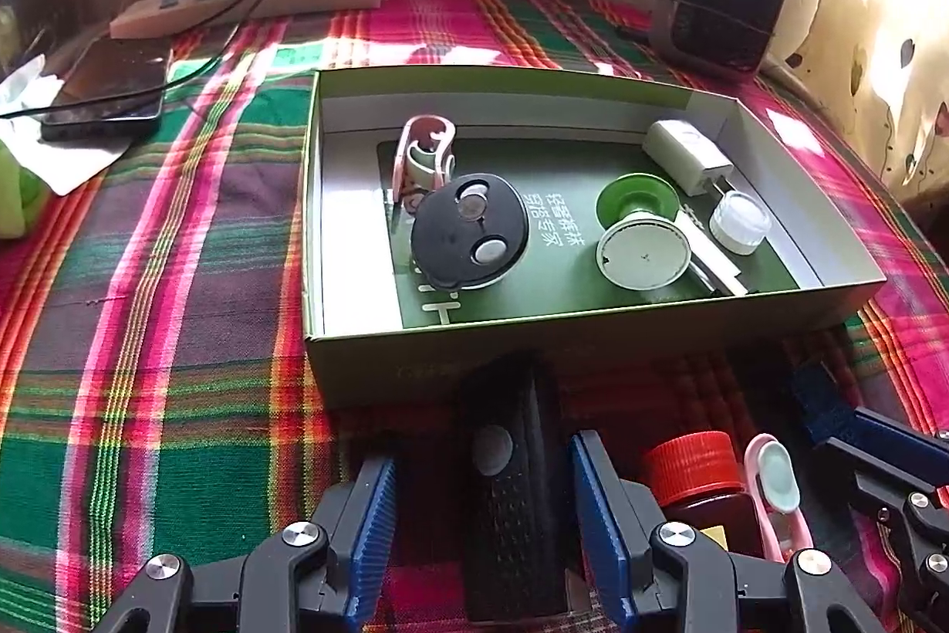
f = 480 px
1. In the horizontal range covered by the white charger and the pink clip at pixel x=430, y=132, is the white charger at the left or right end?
right
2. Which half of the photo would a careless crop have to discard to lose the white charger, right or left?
right
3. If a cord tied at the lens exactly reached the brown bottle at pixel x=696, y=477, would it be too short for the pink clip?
yes
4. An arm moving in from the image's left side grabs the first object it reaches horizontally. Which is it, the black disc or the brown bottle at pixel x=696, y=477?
the black disc
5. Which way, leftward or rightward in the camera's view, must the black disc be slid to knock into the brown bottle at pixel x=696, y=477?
rightward
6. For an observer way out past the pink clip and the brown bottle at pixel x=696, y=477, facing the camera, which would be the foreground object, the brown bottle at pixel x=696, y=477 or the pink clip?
the pink clip
